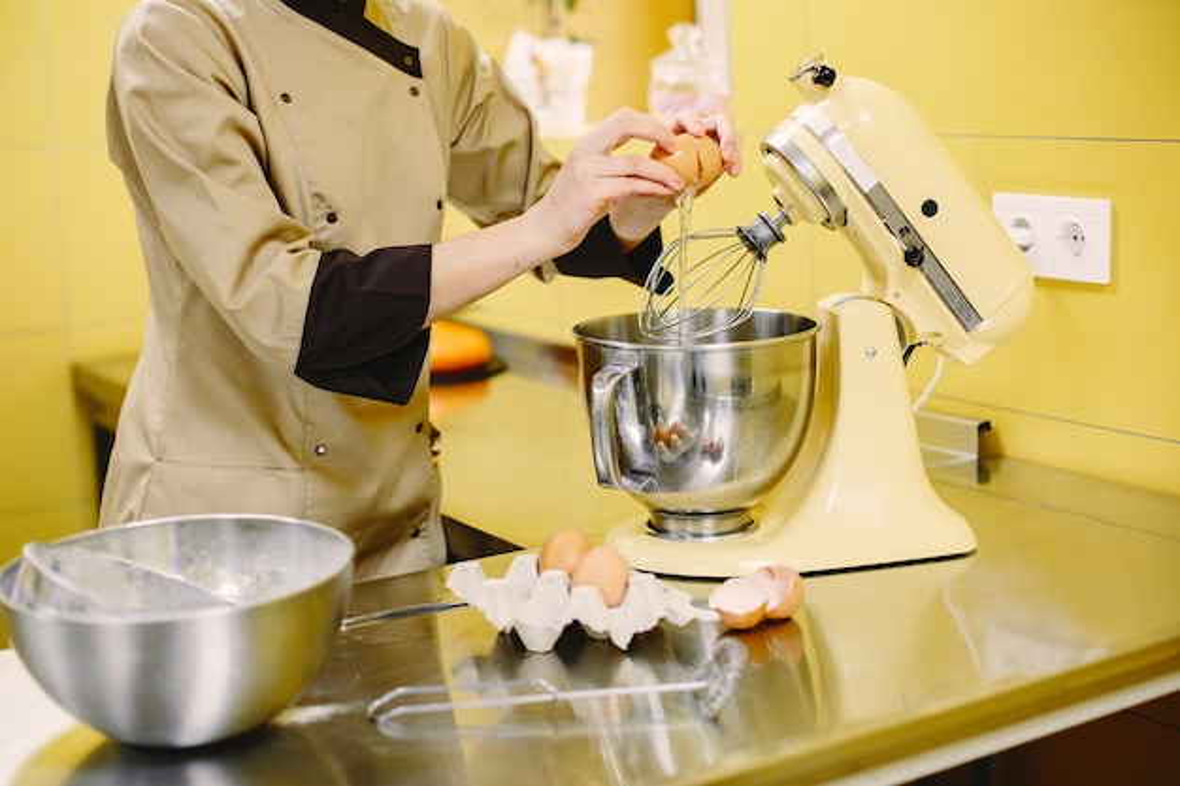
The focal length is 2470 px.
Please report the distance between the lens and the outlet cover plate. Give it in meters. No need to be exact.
2.5
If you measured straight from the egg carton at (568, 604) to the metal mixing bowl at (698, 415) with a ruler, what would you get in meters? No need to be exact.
0.2
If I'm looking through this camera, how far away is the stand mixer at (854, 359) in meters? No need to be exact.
2.2
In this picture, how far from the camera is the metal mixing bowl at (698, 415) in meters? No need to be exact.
2.1
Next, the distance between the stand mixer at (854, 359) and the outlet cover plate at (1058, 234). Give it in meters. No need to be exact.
0.3
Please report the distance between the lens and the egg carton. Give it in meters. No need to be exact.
2.0
